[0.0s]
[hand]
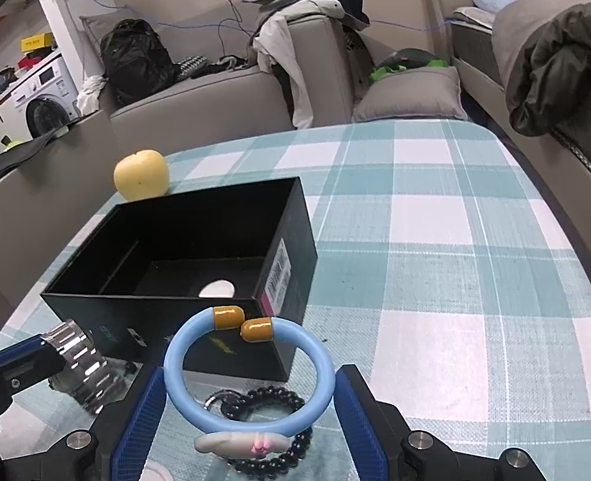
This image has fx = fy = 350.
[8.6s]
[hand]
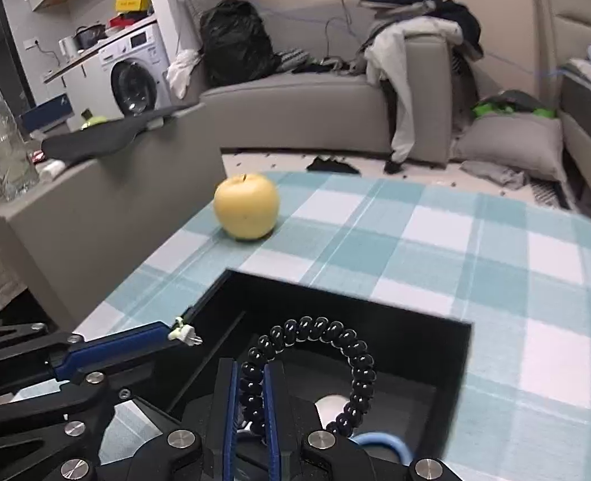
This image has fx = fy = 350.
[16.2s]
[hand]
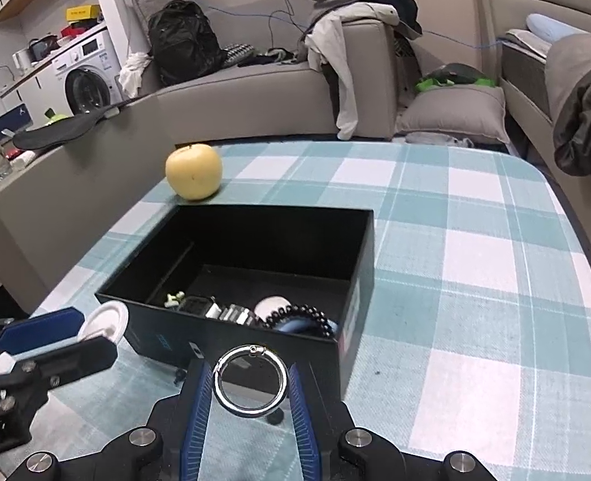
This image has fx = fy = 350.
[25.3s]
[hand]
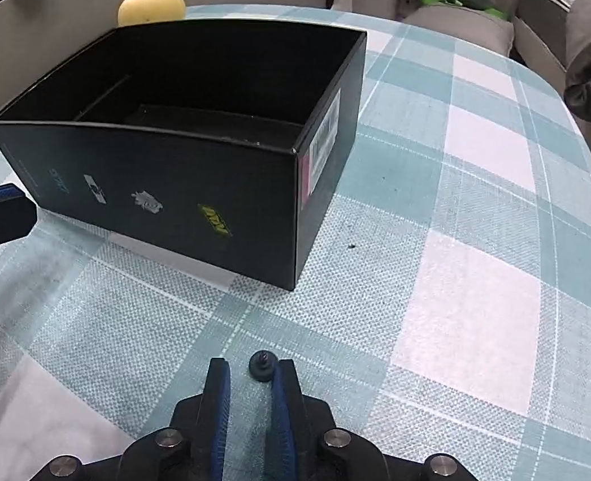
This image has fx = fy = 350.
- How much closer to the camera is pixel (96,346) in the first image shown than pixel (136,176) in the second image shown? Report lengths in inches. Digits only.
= 8.1
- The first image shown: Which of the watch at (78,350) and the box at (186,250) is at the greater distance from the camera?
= box
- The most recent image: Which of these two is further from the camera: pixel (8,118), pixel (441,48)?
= pixel (441,48)
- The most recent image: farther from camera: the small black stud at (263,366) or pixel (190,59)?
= pixel (190,59)
